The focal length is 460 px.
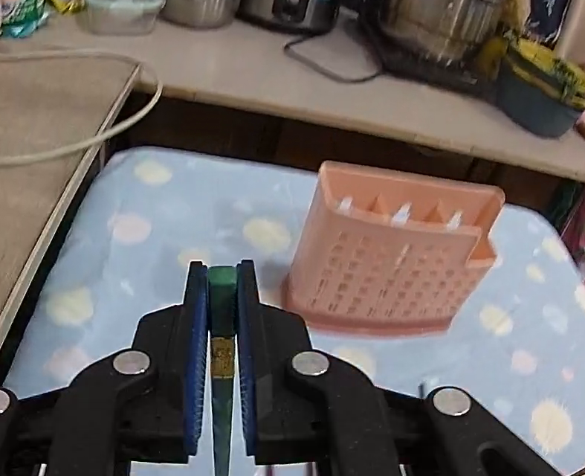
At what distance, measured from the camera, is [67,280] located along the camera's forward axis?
15.68 inches

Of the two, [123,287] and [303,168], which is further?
[303,168]

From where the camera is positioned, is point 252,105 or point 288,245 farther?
point 252,105

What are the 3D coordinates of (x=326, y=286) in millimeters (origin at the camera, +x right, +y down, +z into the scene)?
(31, 43, 403)

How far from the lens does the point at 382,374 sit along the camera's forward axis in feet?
1.366

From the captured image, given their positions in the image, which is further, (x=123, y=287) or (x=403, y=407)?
(x=123, y=287)

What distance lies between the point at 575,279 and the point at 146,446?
68.9 cm

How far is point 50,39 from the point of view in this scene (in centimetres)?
66.0

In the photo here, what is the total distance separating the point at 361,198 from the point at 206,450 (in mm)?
250

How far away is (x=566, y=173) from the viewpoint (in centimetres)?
80.7

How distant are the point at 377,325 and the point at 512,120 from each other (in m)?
0.692

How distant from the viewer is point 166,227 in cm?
48.5

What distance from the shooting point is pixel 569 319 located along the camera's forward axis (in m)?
0.523

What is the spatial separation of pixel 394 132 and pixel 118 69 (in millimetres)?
441

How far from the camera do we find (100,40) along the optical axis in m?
0.695

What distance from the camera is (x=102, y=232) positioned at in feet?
1.482

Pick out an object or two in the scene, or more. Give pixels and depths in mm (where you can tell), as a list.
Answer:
- cable (71, 148)
- blue dotted tablecloth (145, 208): 495 mm
- green chopstick (221, 416)

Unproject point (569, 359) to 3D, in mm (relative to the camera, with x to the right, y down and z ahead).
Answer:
(340, 162, 474)
